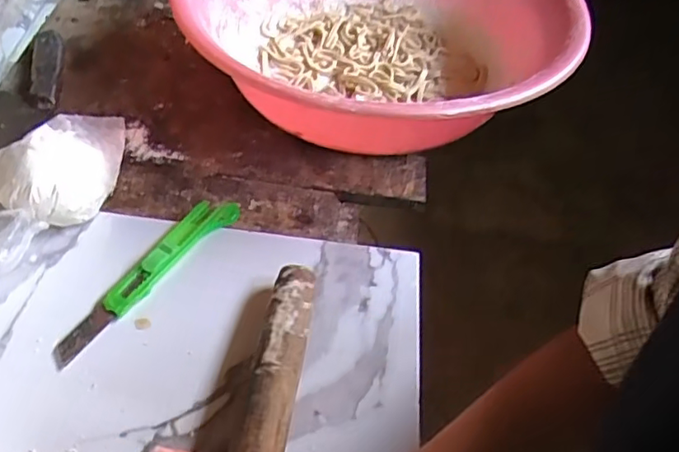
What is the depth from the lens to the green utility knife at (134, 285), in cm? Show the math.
Edge pixels: (52, 352), (230, 201)
Actual size across the line of sight ~ 19.3 cm
Apparent size = sqrt((230 - 52)**2 + (352 - 201)**2) = 233 px
Focal length ~ 600 px
Distance from the camera = focal length * actual size / apparent size = 600 * 19.3 / 233 = 49.7 cm
